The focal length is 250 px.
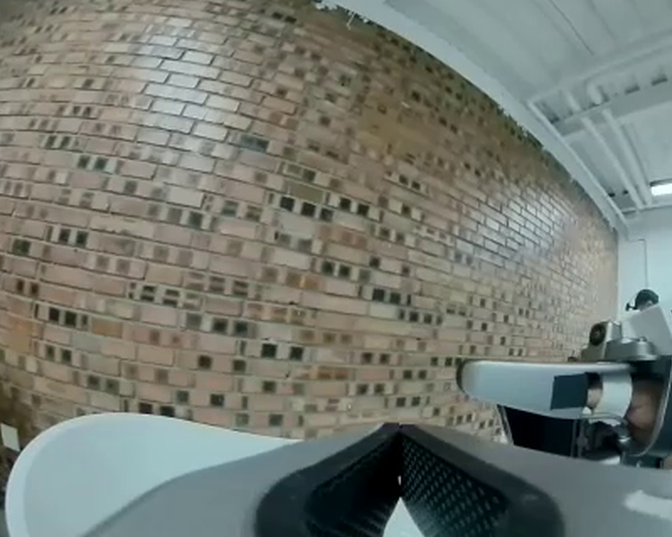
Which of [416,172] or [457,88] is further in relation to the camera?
[457,88]

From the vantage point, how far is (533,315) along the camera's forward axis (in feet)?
3.995

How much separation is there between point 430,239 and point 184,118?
101.9 cm

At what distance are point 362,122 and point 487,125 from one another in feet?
2.673

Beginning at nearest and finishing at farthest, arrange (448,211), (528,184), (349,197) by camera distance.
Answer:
(349,197) < (448,211) < (528,184)

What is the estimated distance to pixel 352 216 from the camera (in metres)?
0.930

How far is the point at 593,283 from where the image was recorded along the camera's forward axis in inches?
61.25

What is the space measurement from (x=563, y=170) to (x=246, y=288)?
2.335m

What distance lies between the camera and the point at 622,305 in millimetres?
1775

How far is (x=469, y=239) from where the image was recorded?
1094 millimetres

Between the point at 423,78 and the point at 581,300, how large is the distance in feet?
6.565

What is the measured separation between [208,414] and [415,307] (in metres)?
0.841

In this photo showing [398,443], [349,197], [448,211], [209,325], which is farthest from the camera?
[448,211]

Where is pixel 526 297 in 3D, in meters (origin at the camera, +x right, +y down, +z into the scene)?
(1.090, 0.145, 1.205)

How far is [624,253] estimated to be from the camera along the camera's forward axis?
185.3cm

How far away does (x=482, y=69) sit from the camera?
1.281 m

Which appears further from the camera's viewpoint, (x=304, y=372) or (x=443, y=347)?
(x=443, y=347)

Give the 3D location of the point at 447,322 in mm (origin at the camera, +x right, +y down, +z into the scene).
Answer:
(480, 232, 1018)

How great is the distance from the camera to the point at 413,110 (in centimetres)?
105.9

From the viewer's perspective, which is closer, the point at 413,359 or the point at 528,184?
the point at 413,359

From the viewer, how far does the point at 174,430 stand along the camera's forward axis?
2.104 ft

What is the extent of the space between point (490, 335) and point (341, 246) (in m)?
0.880

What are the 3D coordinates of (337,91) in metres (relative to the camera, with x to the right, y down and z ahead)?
(-0.020, -0.714, 0.953)
